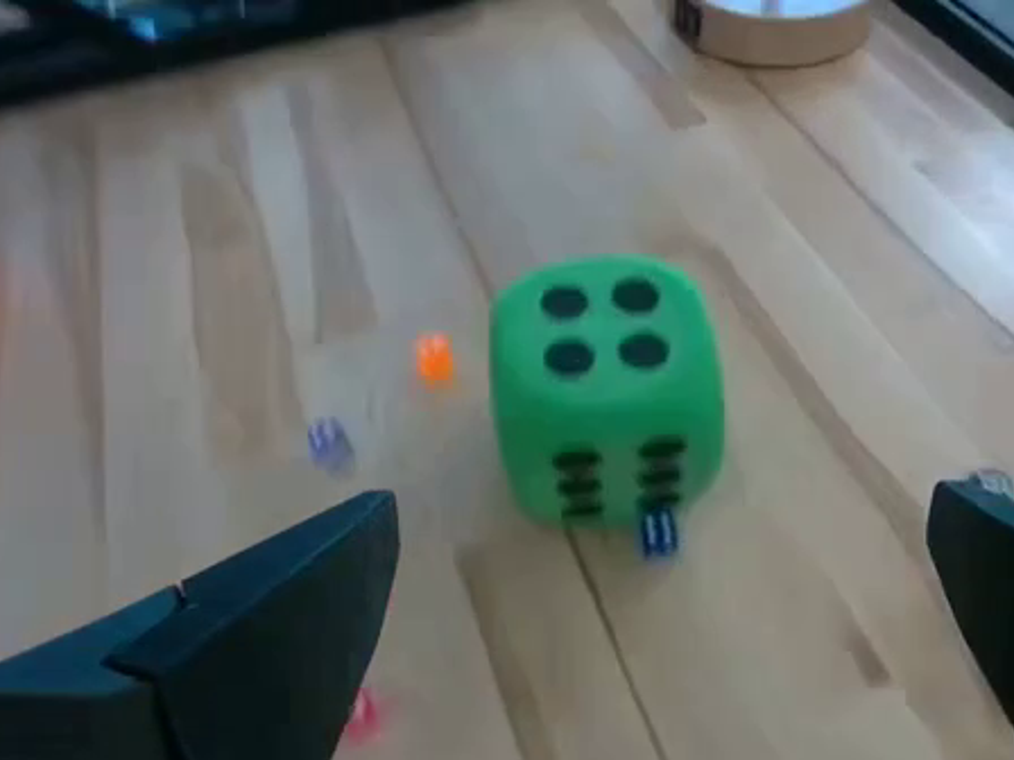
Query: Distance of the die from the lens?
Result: 23.7 cm.
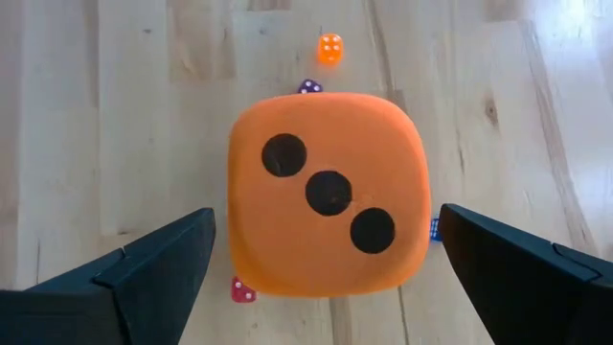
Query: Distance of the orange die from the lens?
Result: 11.6 cm.
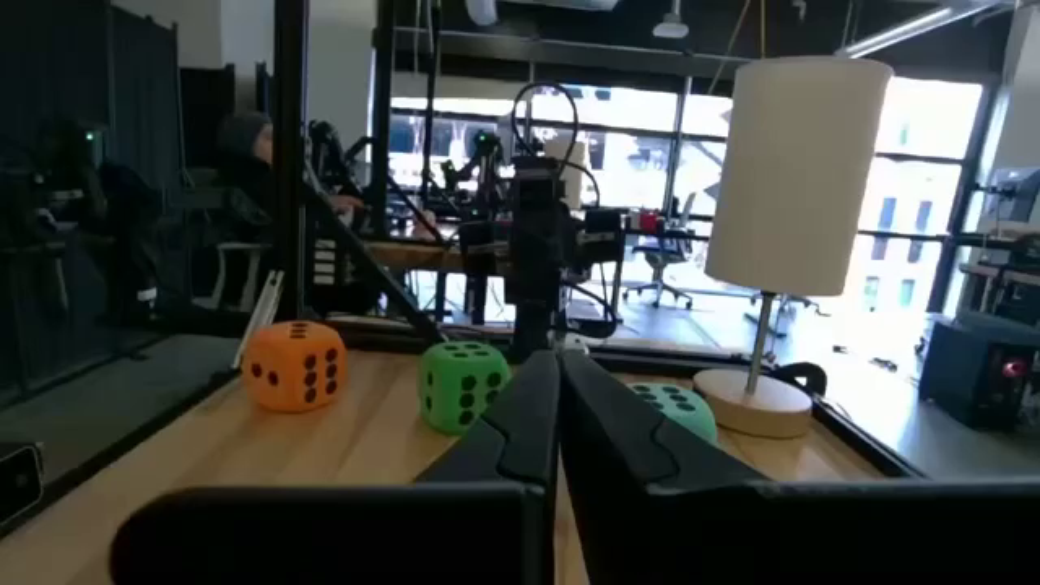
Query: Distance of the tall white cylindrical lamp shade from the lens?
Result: 53.9 cm.
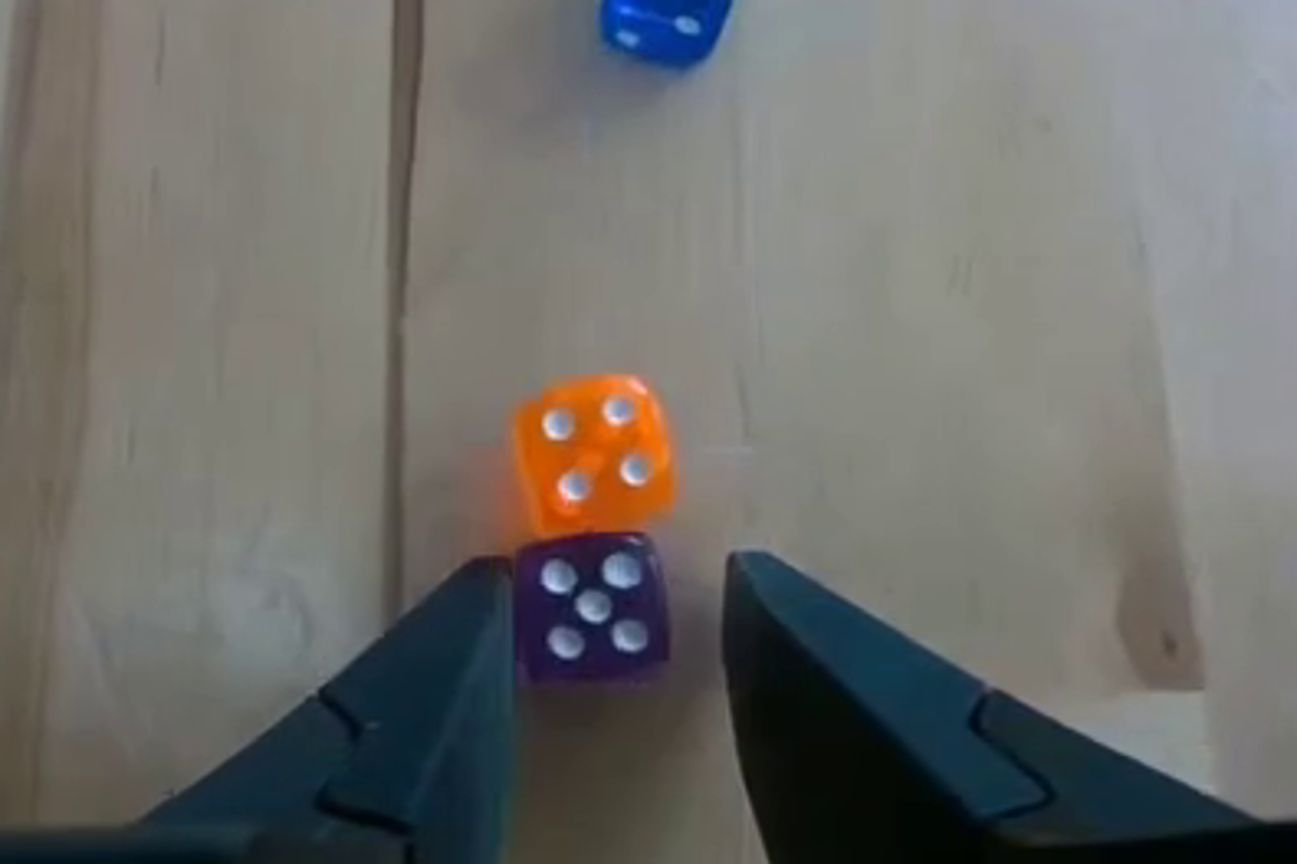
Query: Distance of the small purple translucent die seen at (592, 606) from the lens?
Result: 10.2 cm.
